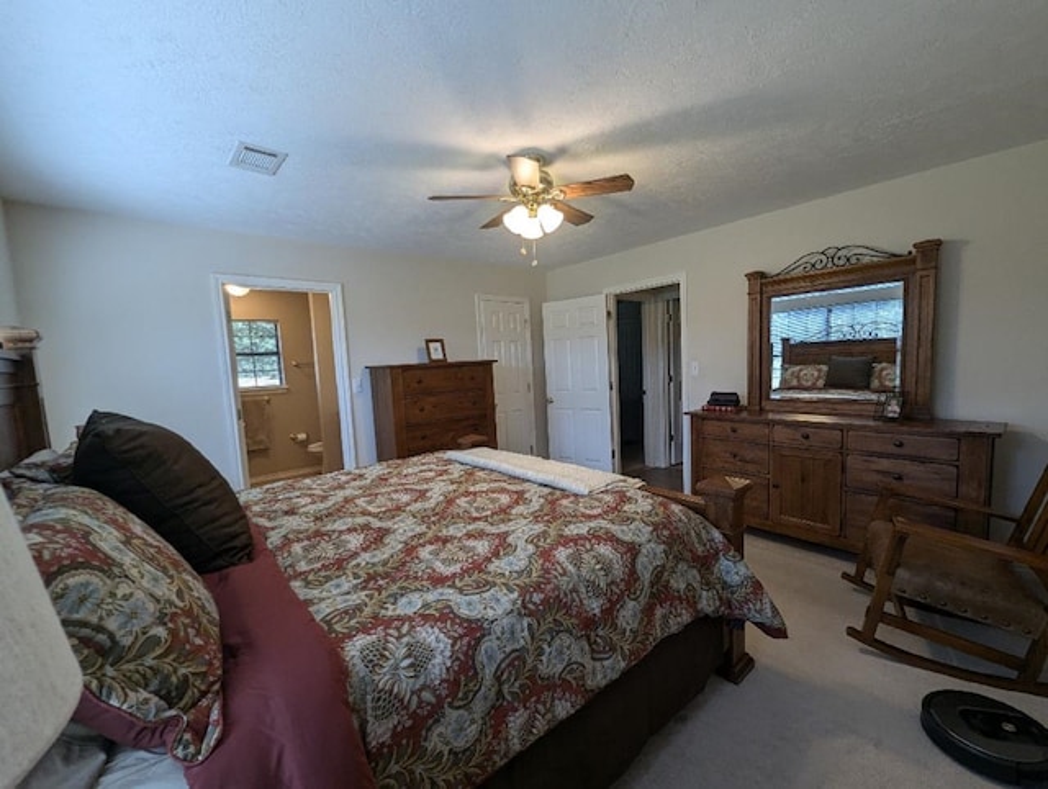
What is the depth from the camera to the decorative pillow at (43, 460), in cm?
121.7
